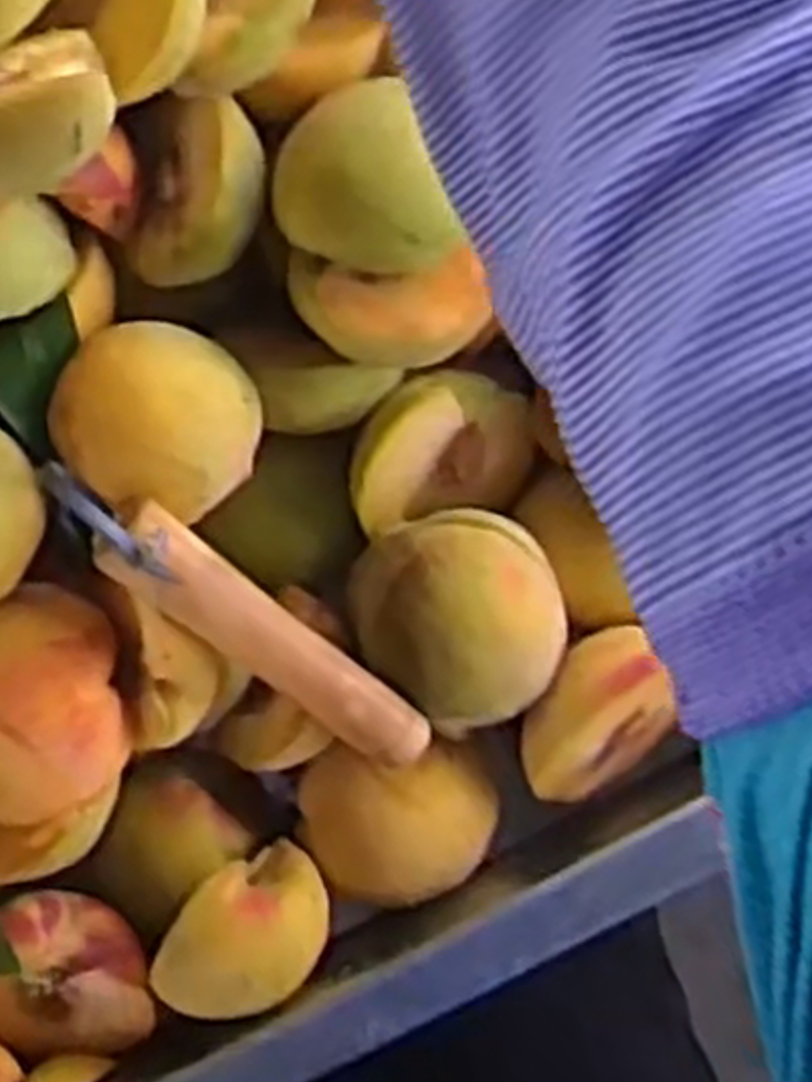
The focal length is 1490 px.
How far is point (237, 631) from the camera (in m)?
0.411
